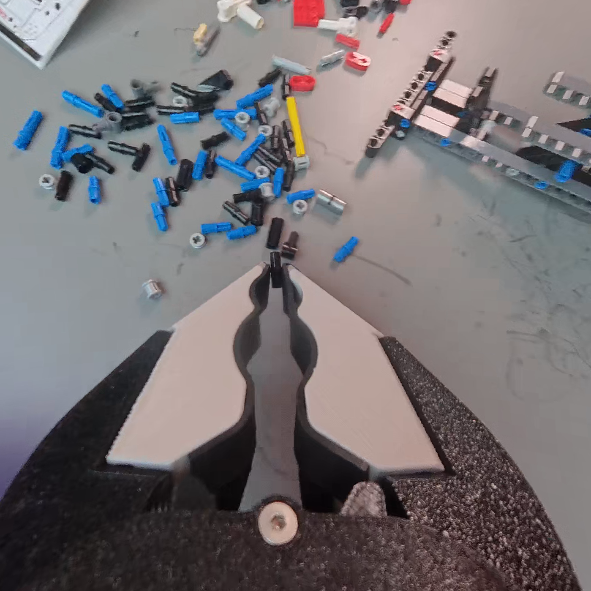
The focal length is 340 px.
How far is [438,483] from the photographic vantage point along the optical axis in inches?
2.44

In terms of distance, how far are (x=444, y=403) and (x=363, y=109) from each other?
0.637 ft

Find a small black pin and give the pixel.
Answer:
(275, 270)

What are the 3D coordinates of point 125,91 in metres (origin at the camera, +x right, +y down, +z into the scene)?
(-0.102, -0.121, 0.199)

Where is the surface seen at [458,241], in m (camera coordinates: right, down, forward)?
(0.090, -0.030, 0.197)

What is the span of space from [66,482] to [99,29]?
26.1cm

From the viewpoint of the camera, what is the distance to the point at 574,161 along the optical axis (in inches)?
6.98

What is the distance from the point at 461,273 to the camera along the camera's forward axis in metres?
0.19

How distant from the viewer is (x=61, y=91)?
0.19 metres

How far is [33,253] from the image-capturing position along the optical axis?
0.17 m

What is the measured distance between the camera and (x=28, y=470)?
0.06m

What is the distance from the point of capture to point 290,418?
16.2 centimetres

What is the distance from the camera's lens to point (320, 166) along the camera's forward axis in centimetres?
20.0

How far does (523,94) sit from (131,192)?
25.0 centimetres
